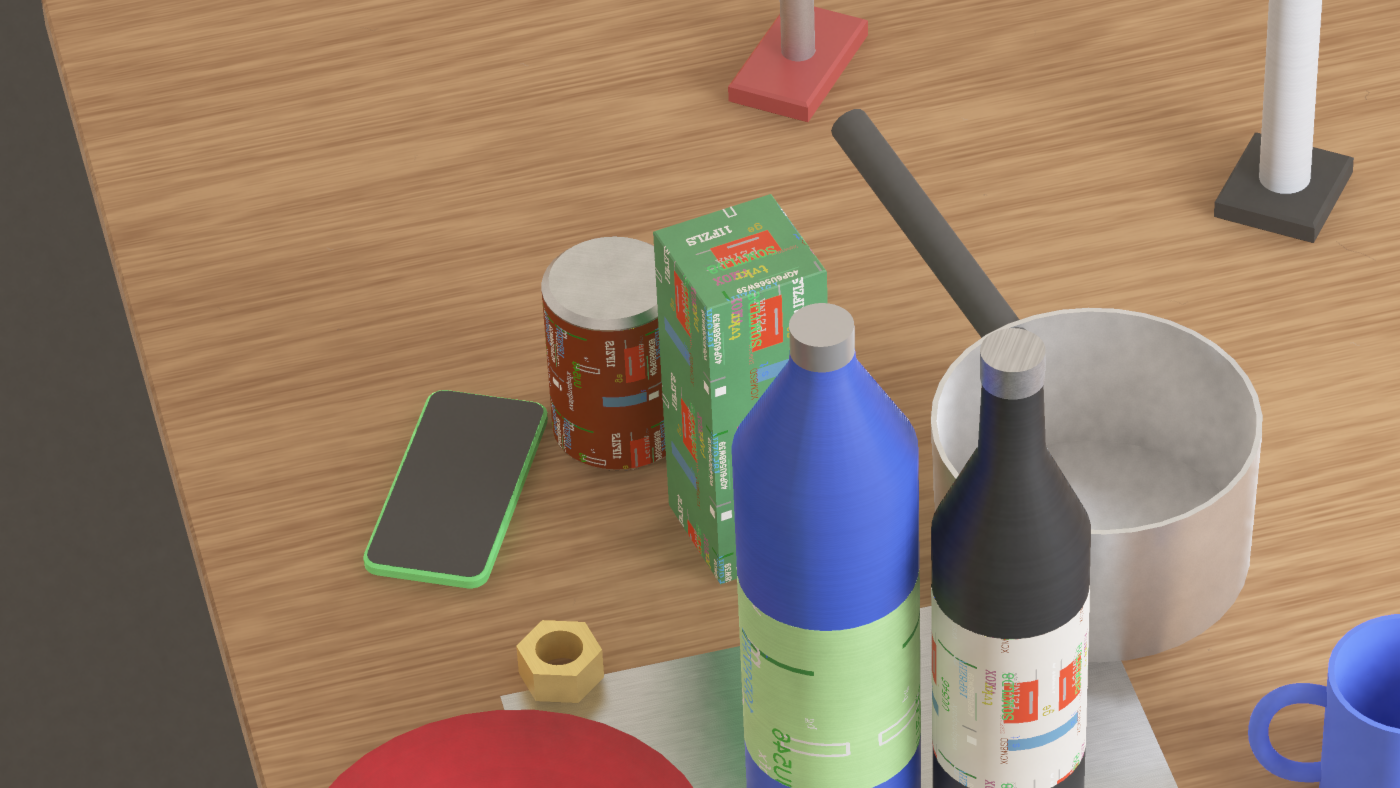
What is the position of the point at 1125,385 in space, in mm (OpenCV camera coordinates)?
(227, -5, 2542)

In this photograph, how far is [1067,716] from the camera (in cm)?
231.4

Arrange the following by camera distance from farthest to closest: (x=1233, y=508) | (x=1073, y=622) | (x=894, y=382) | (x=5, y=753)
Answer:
(x=5, y=753) → (x=894, y=382) → (x=1233, y=508) → (x=1073, y=622)

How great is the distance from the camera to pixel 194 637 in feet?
11.826

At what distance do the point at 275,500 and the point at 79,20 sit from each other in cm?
44.6

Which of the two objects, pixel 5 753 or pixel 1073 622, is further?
pixel 5 753

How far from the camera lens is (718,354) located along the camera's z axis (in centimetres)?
239.8

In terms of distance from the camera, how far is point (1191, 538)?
2410 millimetres

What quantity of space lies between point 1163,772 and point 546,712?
312mm

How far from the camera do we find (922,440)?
2583 millimetres

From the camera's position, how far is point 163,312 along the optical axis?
268.2 centimetres

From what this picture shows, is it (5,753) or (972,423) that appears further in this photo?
(5,753)

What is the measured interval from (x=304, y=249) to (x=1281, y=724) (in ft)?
2.130

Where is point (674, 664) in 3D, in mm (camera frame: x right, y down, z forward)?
(-13, 140, 2466)

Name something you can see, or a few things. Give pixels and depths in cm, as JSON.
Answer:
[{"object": "mug", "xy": [1348, 713], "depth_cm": 229.6}, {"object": "can", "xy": [605, 353], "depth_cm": 251.0}]

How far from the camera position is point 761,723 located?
2.331 metres

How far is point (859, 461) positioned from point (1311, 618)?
0.370 meters

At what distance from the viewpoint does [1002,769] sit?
2.324 meters
